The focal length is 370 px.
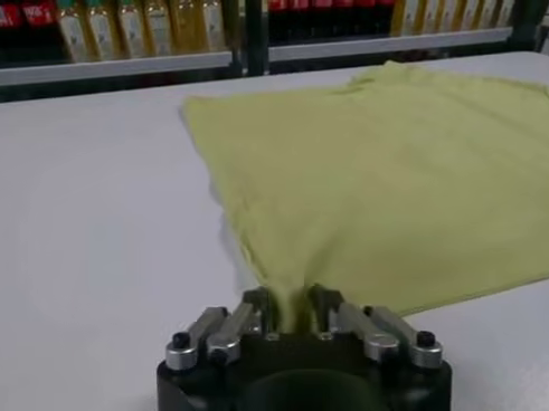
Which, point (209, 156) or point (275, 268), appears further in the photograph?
point (209, 156)

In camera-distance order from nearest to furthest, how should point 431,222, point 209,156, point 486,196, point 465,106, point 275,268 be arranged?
point 275,268
point 431,222
point 486,196
point 209,156
point 465,106

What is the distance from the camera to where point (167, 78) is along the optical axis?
1187mm

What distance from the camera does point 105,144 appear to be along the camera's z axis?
16.74 inches

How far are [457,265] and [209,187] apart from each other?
0.725ft

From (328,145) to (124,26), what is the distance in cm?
82.6

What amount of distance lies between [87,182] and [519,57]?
2.688ft

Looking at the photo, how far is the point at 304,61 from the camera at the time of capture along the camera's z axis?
1.313 metres

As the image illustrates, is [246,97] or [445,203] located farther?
[246,97]

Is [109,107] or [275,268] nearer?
[275,268]

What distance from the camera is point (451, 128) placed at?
0.446 metres

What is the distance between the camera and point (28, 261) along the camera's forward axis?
10.61 inches

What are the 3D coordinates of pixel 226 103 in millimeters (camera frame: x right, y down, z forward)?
(-67, -141, 511)

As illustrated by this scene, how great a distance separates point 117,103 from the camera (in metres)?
0.527

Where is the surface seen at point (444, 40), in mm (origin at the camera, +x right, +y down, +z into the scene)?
(558, -540, 1220)

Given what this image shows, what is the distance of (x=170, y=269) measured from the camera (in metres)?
0.263

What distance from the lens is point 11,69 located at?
920mm

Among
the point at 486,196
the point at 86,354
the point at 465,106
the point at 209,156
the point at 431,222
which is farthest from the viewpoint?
the point at 465,106

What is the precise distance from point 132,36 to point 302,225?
3.039 ft

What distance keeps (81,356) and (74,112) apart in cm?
39.8

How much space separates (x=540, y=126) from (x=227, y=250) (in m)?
0.423

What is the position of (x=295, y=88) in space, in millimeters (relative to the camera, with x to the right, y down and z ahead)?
(32, -178, 566)

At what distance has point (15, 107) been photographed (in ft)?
1.680
